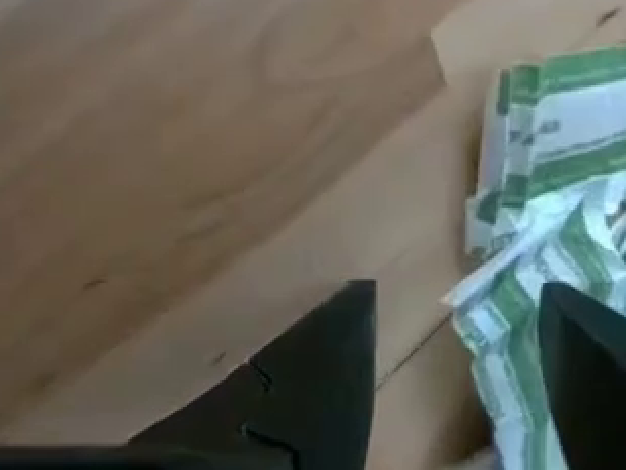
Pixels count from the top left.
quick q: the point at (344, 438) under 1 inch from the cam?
No
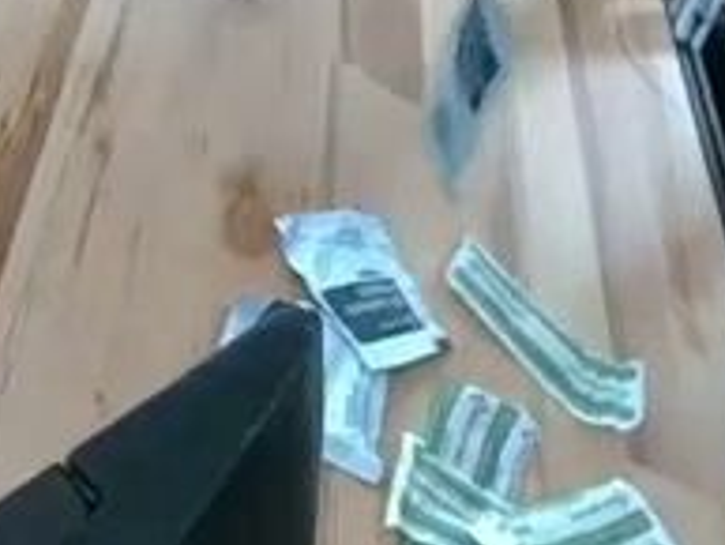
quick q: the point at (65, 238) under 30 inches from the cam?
Yes
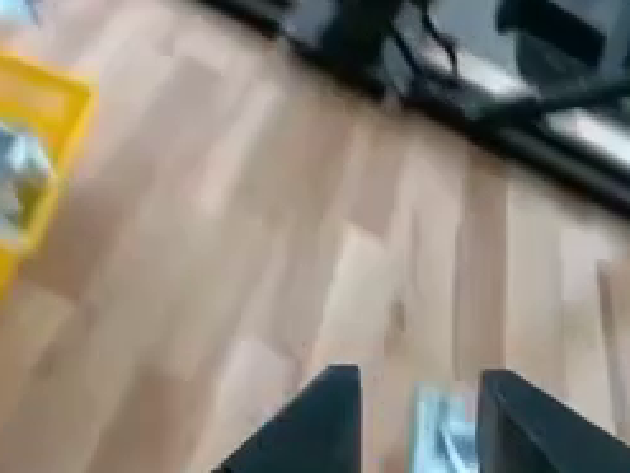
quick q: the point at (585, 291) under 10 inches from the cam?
No
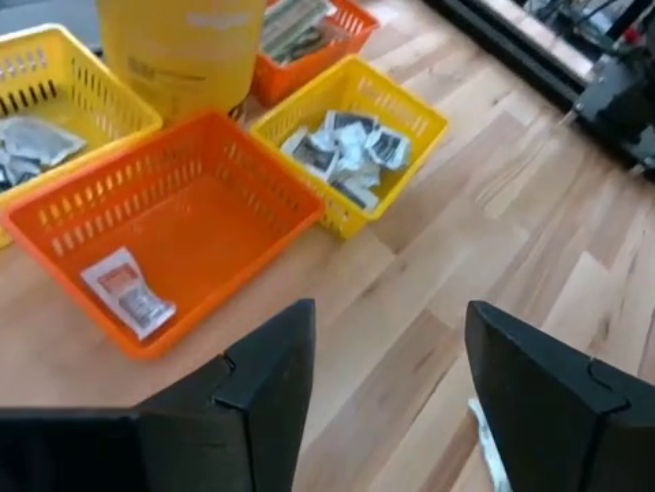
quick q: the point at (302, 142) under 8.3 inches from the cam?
No
